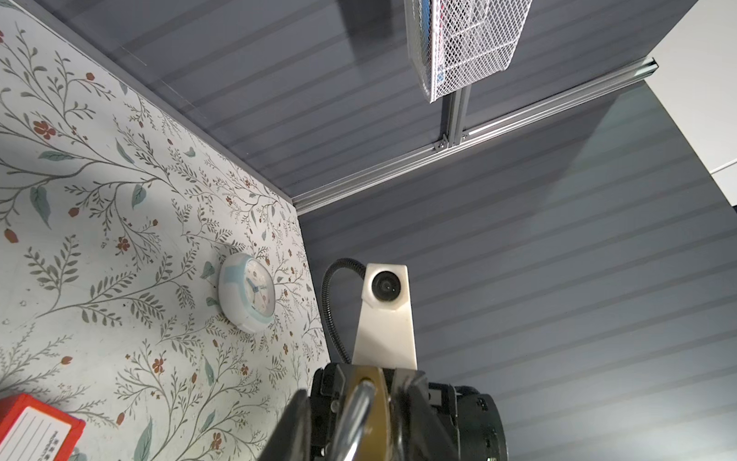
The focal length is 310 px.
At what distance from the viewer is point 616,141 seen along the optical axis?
764 millimetres

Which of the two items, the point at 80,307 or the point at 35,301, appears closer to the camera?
the point at 35,301

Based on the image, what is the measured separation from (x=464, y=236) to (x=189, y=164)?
24.38 inches

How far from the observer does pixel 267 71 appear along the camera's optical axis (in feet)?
1.51

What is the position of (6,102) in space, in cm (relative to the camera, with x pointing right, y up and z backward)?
(-28.1, 9.3, -22.6)

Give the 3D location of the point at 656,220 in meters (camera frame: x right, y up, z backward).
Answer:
(0.635, 0.020, -0.711)

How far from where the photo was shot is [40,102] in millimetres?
251

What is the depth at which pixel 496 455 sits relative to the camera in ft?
0.82

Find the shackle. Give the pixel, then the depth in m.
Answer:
(355, 421), 0.088 m

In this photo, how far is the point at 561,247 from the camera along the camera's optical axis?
737 millimetres

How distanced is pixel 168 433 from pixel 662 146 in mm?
1041

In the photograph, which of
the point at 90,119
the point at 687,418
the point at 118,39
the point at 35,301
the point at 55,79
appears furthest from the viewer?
the point at 687,418

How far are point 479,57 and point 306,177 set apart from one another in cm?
50.9

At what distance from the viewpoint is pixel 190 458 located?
0.955 ft

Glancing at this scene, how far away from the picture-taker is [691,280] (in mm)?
675

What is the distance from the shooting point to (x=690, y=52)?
736mm

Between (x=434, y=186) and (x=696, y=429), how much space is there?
0.68 meters

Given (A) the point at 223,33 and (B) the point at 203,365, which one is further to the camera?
(A) the point at 223,33
